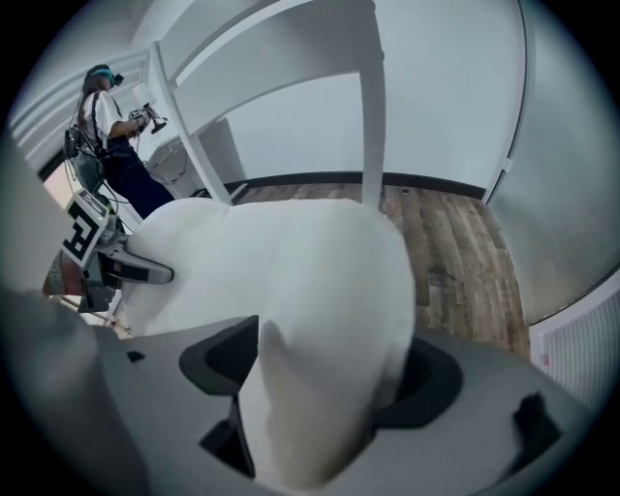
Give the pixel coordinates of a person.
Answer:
[108,127]

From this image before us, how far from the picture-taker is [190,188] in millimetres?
1683

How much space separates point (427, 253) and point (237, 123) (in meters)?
1.699

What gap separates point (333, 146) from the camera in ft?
3.177

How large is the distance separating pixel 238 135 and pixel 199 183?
115.9 cm

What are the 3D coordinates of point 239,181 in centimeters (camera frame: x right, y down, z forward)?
(-82.4, -75.1, 149.1)

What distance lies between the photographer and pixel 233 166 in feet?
4.448

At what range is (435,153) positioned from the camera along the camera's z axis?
2.360 ft

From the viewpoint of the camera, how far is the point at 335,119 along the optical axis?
80.8 centimetres

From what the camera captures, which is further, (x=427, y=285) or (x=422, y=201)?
(x=422, y=201)

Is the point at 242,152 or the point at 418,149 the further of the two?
the point at 242,152

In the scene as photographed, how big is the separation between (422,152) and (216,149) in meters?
1.890

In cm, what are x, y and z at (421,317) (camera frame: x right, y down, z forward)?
(44.5, 28.4, 47.7)

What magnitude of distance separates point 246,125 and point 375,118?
139.2 cm

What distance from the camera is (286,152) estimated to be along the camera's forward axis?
1.106m

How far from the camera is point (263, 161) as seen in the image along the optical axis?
1.231 m

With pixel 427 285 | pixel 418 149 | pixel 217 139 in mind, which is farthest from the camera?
pixel 217 139

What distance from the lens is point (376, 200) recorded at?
7.73 inches
